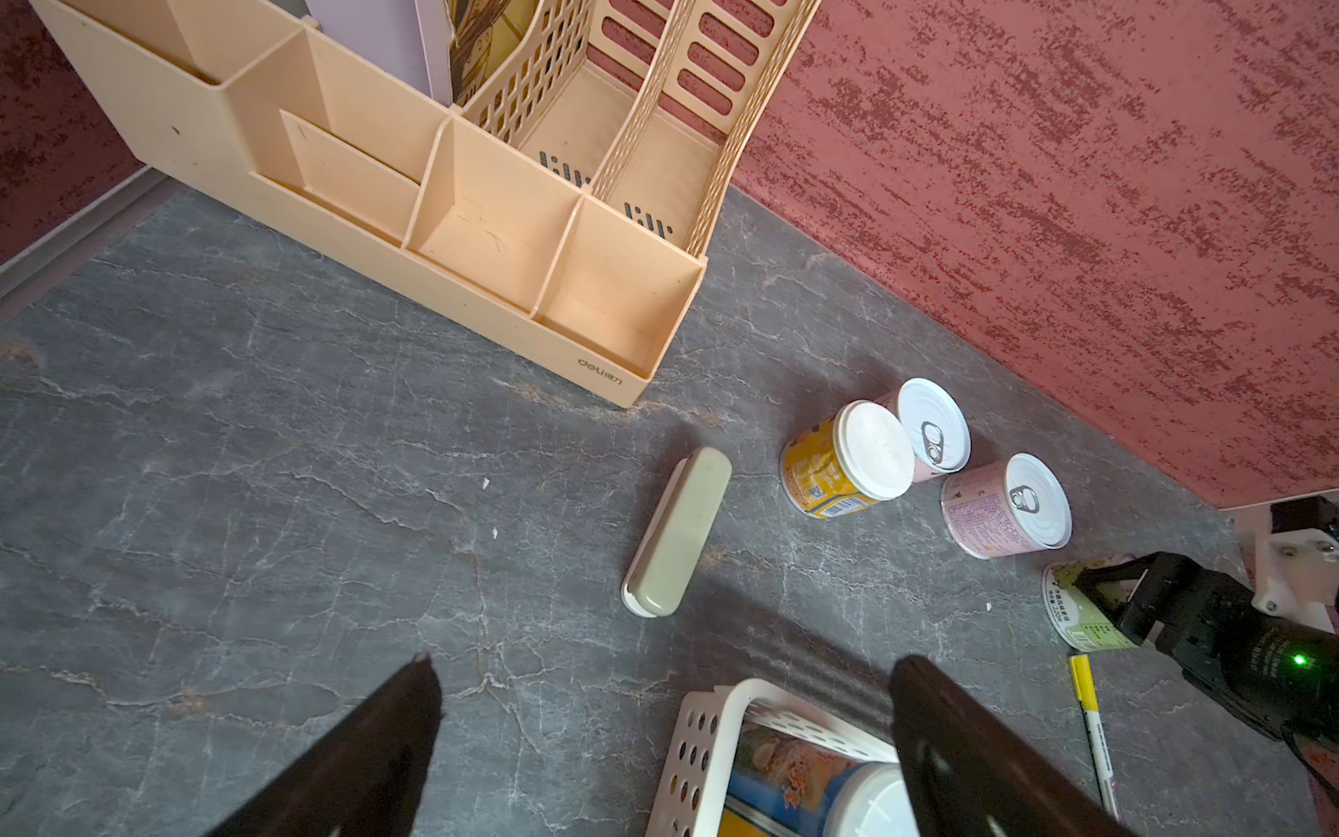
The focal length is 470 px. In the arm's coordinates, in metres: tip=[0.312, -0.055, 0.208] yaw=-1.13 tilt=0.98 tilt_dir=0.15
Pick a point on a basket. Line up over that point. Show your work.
Basket: at (676, 803)
Where the gripper would land: (524, 665)
Gap right in the image ≈ 0.076 m
Gap up in the image ≈ -0.058 m
Image right, in the arm's axes = (cos(yaw), sin(yaw)) = (cos(-1.13), sin(-1.13)) = (0.427, -0.904)
Image up, in the arm's axes = (-sin(yaw), cos(yaw)) = (0.904, 0.427)
Move = gap right * image right + gap up * image up = 0.076 * (0.427, -0.904) + (-0.058) * (0.904, 0.427) = (-0.020, -0.093) m
Goal = tip + move = (0.312, -0.055) + (-0.020, -0.093) = (0.292, -0.148) m
Length of the move = sqrt((-0.020)^2 + (-0.093)^2) = 0.095 m
Already lined up (within 0.02 m)? 0.095 >= 0.02, so no
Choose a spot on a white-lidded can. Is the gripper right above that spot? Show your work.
White-lidded can: at (1006, 503)
Where the gripper would land: (524, 665)
Gap right in the image ≈ 0.357 m
Gap up in the image ≈ 0.108 m
Image right, in the arm's axes = (cos(yaw), sin(yaw)) = (cos(-1.13), sin(-1.13)) = (0.427, -0.904)
Image up, in the arm's axes = (-sin(yaw), cos(yaw)) = (0.904, 0.427)
Move = gap right * image right + gap up * image up = 0.357 * (0.427, -0.904) + 0.108 * (0.904, 0.427) = (0.250, -0.277) m
Goal = tip + move = (0.312, -0.055) + (0.250, -0.277) = (0.562, -0.332) m
Length of the move = sqrt(0.250^2 + (-0.277)^2) = 0.373 m
Lined up (within 0.02 m)? 0.373 >= 0.02, so no
